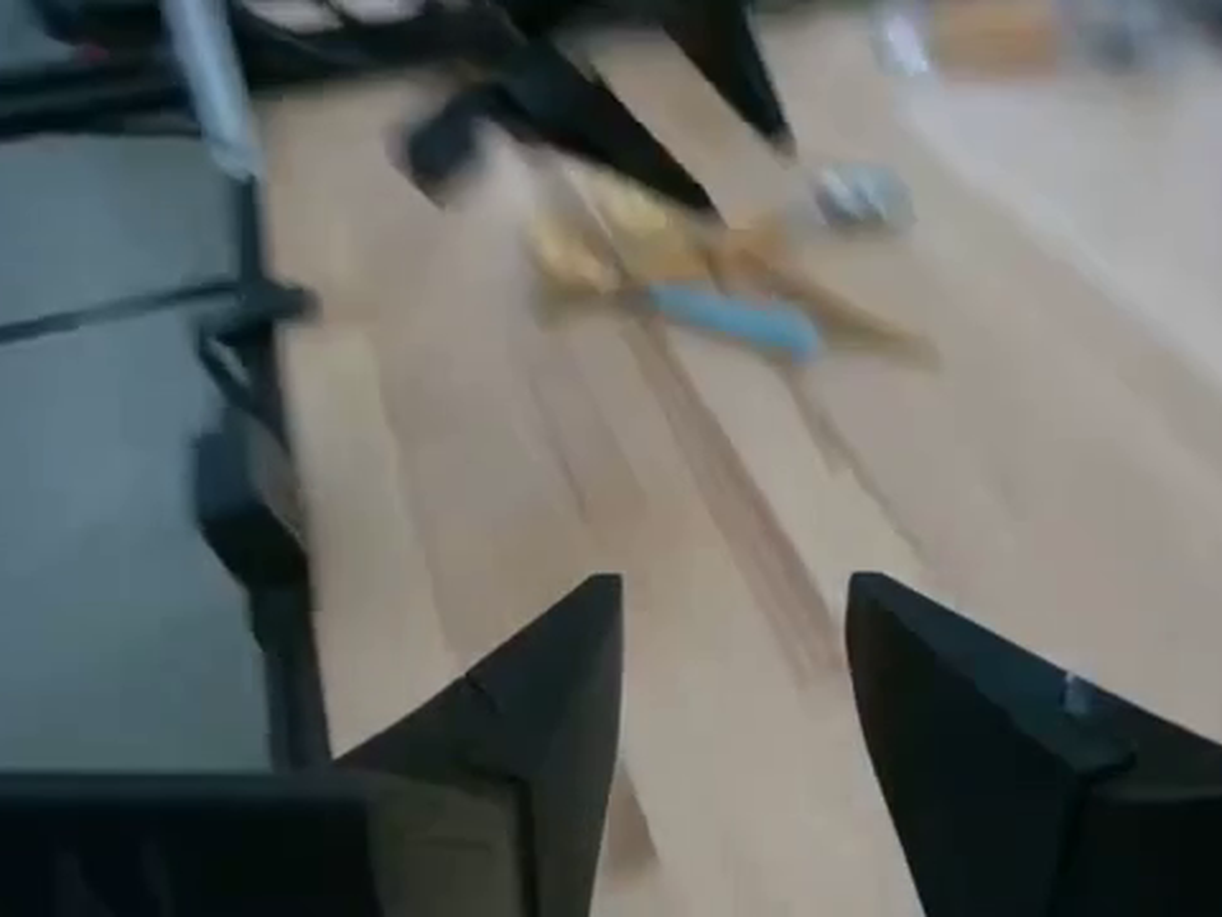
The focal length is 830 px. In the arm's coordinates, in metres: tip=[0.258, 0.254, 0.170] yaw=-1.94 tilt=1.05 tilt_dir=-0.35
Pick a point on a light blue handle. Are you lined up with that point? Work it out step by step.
Light blue handle: pixel (765, 322)
Where the gripper would land if lowered vertically: (717, 900)
Offset right in the picture ≈ 0.035 m
Offset up in the picture ≈ 0.262 m
Picture right, in the arm's axes = (cos(yaw), sin(yaw)) = (cos(-1.94), sin(-1.94)) = (-0.361, -0.933)
Picture up, in the arm's axes = (-sin(yaw), cos(yaw)) = (0.933, -0.361)
Move = offset right · picture right + offset up · picture up = 0.035 · (-0.361, -0.933) + 0.262 · (0.933, -0.361) = (0.232, -0.127) m
New position = tip + move = (0.258, 0.254) + (0.232, -0.127) = (0.490, 0.127) m
Length of the move = √(0.232² + (-0.127)²) = 0.264 m
Lined up (within 0.02 m)? 0.264 ≥ 0.02, so no
